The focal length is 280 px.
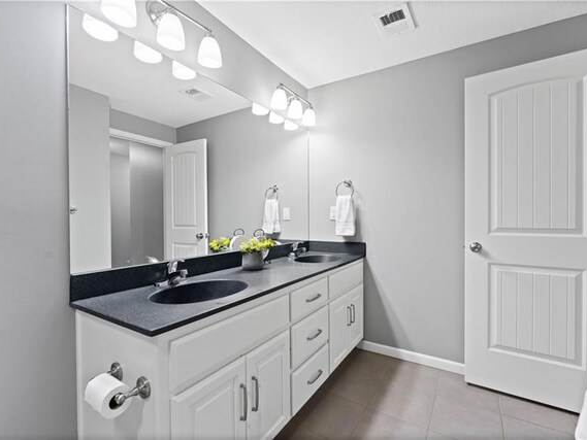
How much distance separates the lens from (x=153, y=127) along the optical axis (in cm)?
146

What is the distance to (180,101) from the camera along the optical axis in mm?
1559

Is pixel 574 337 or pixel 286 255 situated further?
pixel 286 255

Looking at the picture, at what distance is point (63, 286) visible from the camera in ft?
3.54

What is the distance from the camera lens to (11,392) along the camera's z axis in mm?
962

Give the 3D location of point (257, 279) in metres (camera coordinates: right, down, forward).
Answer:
(-0.18, 0.31, 1.46)

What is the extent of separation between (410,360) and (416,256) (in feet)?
2.64

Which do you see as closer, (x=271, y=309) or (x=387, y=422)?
(x=271, y=309)

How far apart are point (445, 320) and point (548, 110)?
1.48 meters

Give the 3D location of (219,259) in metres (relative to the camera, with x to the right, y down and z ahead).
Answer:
(-0.45, 0.24, 1.74)

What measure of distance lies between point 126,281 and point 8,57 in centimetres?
89

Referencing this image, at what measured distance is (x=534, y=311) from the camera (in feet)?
5.39

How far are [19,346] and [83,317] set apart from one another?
180mm

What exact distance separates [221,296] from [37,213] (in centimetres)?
81

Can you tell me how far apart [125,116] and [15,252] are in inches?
27.8

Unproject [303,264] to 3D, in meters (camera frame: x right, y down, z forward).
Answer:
(0.07, 0.31, 1.95)

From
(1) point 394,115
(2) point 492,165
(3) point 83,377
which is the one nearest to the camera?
(3) point 83,377

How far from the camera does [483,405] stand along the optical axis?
163cm

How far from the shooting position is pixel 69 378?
3.59 ft

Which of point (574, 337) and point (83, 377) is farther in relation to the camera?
point (574, 337)

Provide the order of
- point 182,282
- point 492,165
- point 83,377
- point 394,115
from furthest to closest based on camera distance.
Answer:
point 394,115, point 492,165, point 182,282, point 83,377

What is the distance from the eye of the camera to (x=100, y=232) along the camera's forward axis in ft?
4.00

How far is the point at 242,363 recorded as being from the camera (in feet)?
3.67
